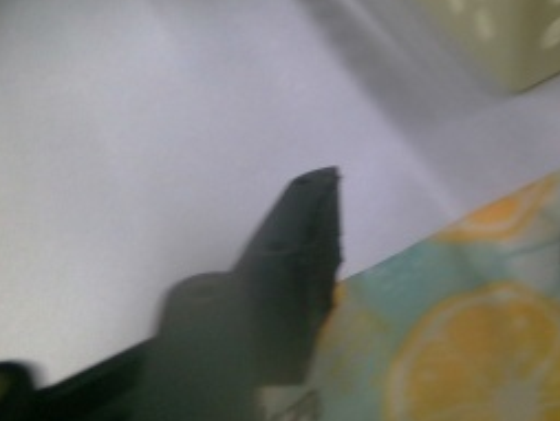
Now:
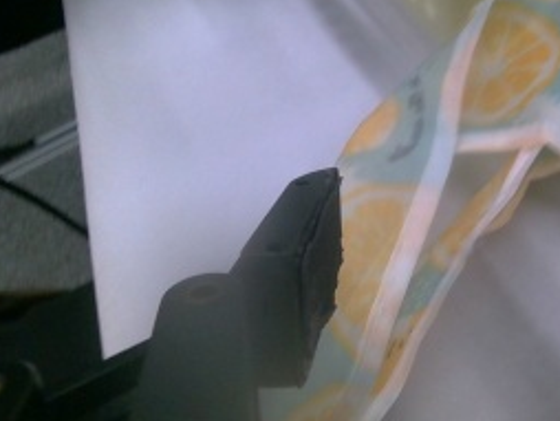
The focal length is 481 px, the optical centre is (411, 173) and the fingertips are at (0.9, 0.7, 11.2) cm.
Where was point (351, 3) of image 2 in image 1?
[362, 14]
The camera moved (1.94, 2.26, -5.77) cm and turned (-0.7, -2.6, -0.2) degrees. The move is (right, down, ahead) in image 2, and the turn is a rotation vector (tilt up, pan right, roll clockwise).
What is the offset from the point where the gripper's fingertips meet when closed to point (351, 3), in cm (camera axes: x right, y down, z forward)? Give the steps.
In image 1: (362, 14)
Lens distortion: small
Corrected for the turn = (362, 14) rotated by (0.7, 2.6, 0.2) degrees = (384, 8)
Parallax in x = 384 - 351 = 33 px
Pixels from centre = 384 - 411 = -27 px
Depth = (focal length * move right - pixels from centre * move ahead) / parallax = (481 * 1.94 - (-27) * (-5.77)) / 33 = (933.14 - 155.79) / 33 = 777.35 / 33 = 23.6 cm
Right of the camera = (x - centre x) * depth / focal length = (351 - 411) * 23.6 / 481 = -2.9 cm
Down from the camera = (y - centre y) * depth / focal length = (3 - 173) * 23.6 / 481 = -8.3 cm
Offset = (right, down, depth) - fingertips = (-2.9, -8.3, 23.6) - (0.9, 0.7, 11.2) = (-3.8, -9.0, 12.4) cm
If I closed now, would that point be between the fingertips? no
